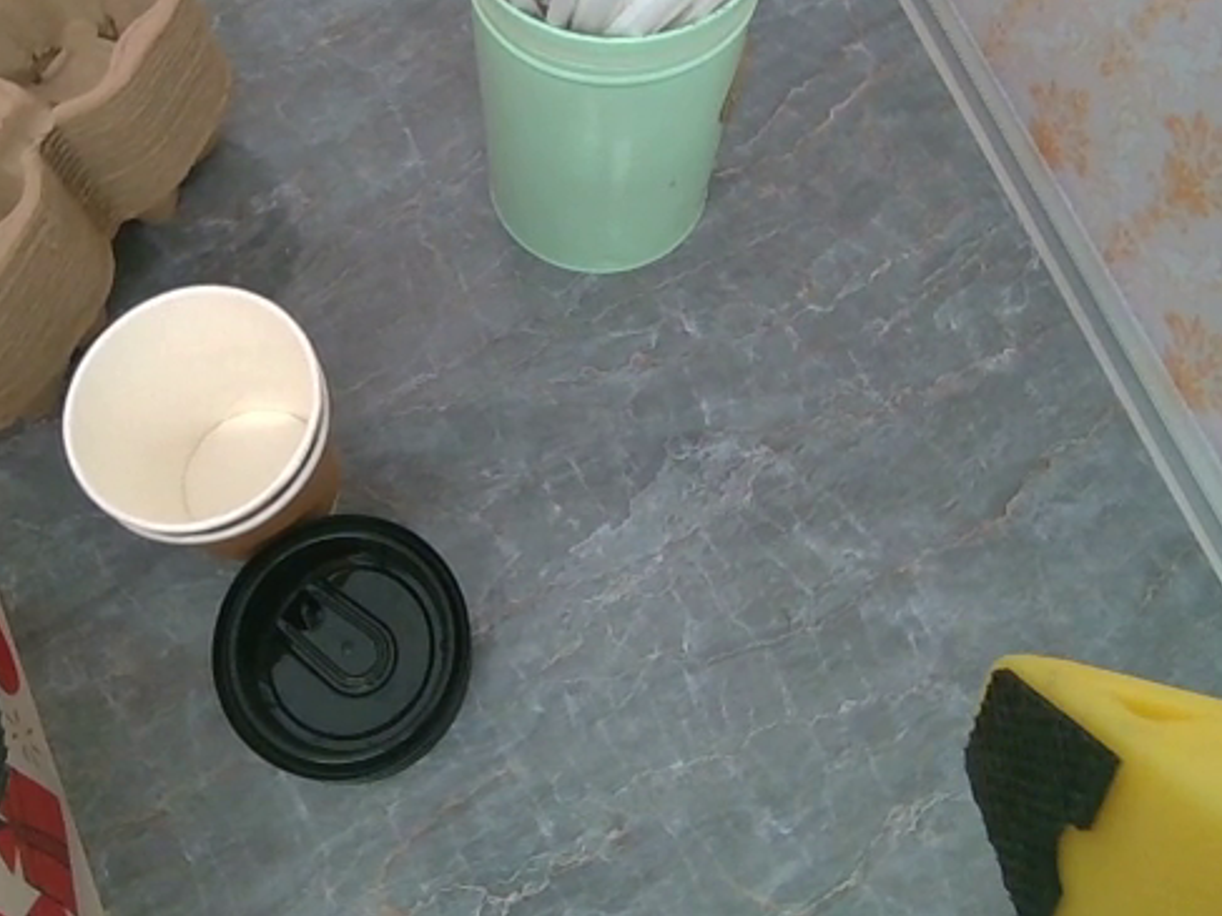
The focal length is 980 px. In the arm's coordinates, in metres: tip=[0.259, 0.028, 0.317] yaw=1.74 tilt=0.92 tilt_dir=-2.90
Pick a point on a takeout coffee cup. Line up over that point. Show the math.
Takeout coffee cup: at (196, 427)
Going straight down, the gripper lands at: (556, 786)
Offset right in the image: about -0.143 m
Offset up in the image: about 0.134 m
Image right, in the arm's axes = (cos(yaw), sin(yaw)) = (cos(1.74), sin(1.74)) = (-0.168, 0.986)
Image up, in the arm's axes = (-sin(yaw), cos(yaw)) = (-0.986, -0.168)
Move = offset right * image right + offset up * image up = -0.143 * (-0.168, 0.986) + 0.134 * (-0.986, -0.168) = (-0.108, -0.164) m
New position = tip + move = (0.259, 0.028) + (-0.108, -0.164) = (0.151, -0.136) m
Length of the move = sqrt((-0.108)^2 + (-0.164)^2) = 0.196 m
Lined up to begin with (within 0.02 m)? 0.196 >= 0.02, so no
